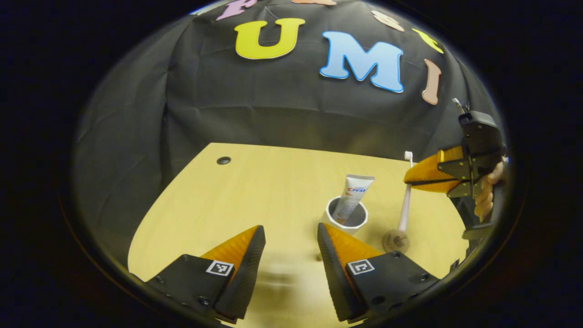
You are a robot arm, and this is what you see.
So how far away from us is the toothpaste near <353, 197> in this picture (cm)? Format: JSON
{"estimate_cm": 24.4}
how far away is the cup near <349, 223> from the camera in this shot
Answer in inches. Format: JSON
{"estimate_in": 11.7}
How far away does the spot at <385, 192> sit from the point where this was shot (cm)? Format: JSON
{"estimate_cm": 45.5}
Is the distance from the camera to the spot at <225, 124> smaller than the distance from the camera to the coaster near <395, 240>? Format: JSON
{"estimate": false}
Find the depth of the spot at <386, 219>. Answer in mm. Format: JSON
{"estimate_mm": 344}
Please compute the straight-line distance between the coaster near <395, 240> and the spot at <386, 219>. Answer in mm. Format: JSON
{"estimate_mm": 90}
